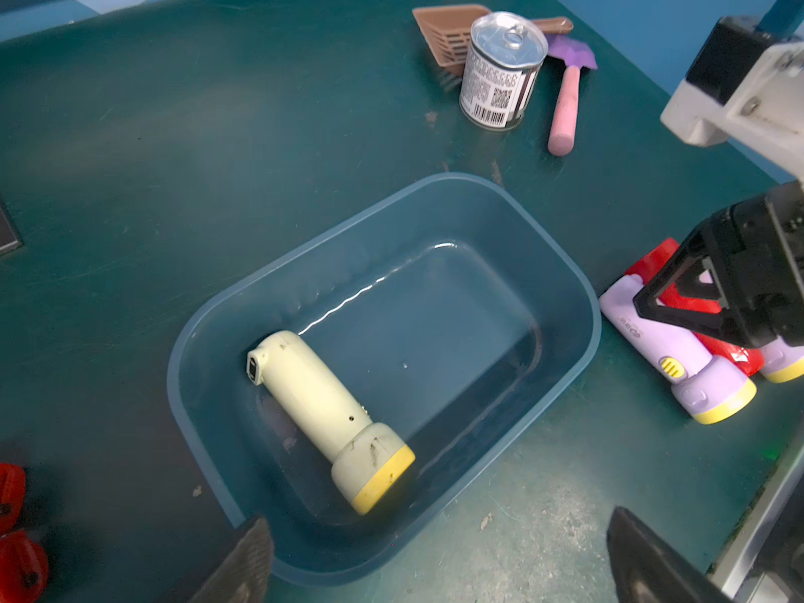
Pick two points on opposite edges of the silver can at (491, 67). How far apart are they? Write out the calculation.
Real size ~ 6.8 cm
Opposite edges: (466, 57), (533, 84)
Apparent size = sqrt((533 - 466)**2 + (84 - 57)**2) = 72 px
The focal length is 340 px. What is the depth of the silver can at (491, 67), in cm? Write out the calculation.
Distance from the camera = focal length * real size / apparent size = 340 * 6.8 / 72 = 32.1 cm
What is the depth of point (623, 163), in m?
0.37
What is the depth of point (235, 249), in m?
0.27
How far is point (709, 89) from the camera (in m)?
0.17
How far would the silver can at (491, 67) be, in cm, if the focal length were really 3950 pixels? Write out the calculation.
Distance from the camera = focal length * real size / apparent size = 3950 * 6.8 / 72 = 373.1 cm
